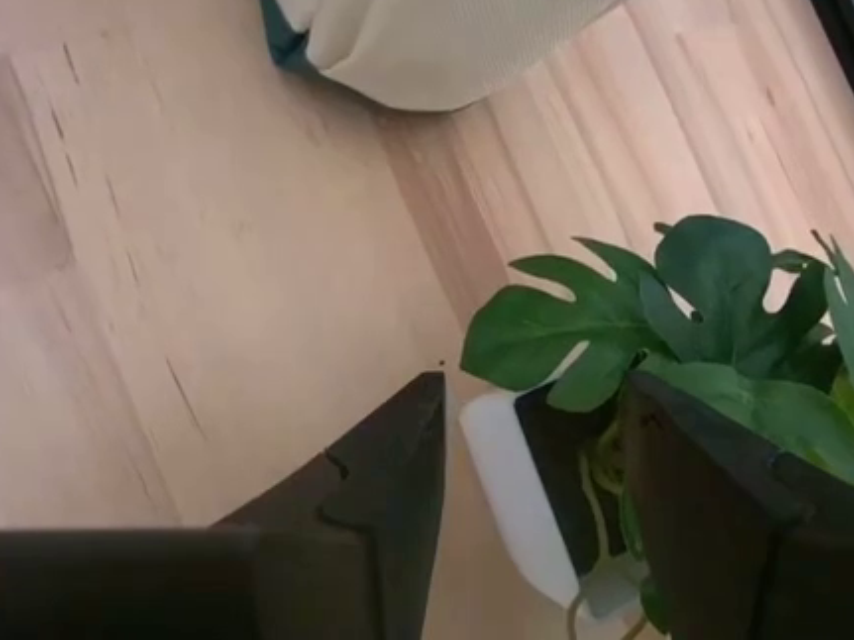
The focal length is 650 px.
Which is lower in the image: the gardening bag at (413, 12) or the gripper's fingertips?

the gripper's fingertips

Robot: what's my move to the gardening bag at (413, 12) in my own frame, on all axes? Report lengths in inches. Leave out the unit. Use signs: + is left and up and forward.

1.1, 2.5, 3.8

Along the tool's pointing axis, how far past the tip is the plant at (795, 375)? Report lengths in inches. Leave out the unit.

1.3

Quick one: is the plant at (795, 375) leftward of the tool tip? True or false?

false

